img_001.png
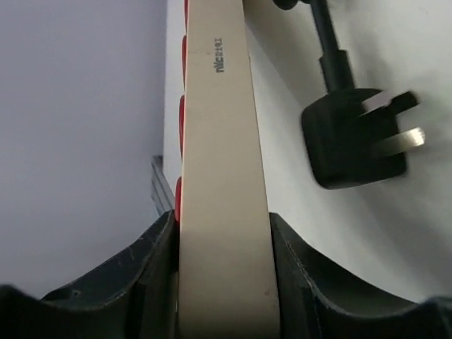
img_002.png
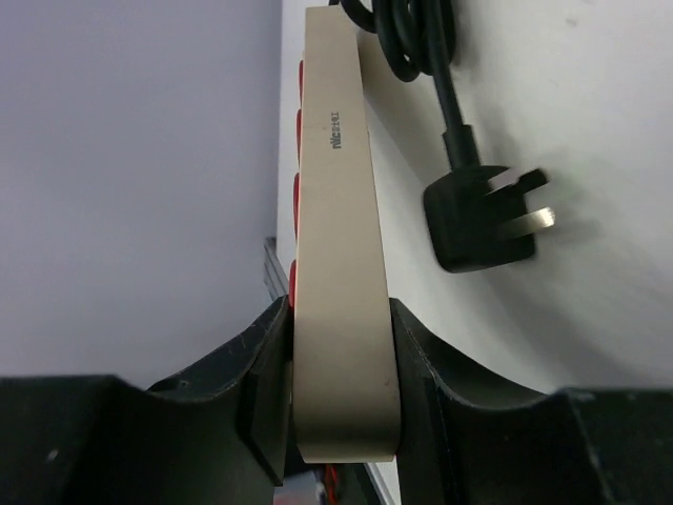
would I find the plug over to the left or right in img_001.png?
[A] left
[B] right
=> B
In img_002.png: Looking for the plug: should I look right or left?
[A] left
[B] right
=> B
